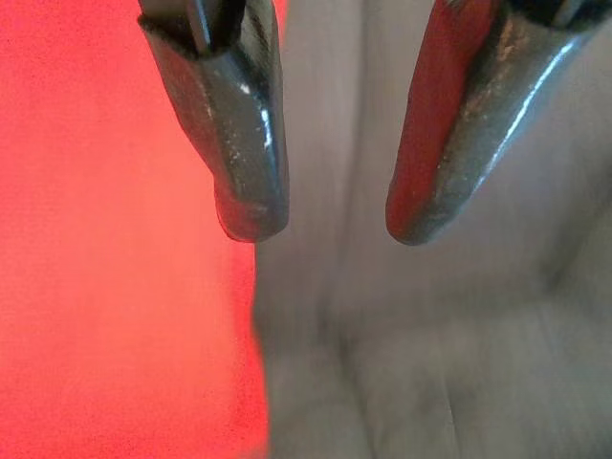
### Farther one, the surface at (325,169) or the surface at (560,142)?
the surface at (560,142)

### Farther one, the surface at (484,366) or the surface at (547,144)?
the surface at (484,366)

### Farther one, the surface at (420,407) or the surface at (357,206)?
the surface at (420,407)

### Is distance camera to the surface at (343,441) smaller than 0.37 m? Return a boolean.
false

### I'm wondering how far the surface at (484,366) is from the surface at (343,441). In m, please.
0.267 m

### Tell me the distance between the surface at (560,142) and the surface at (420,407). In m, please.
0.440 m

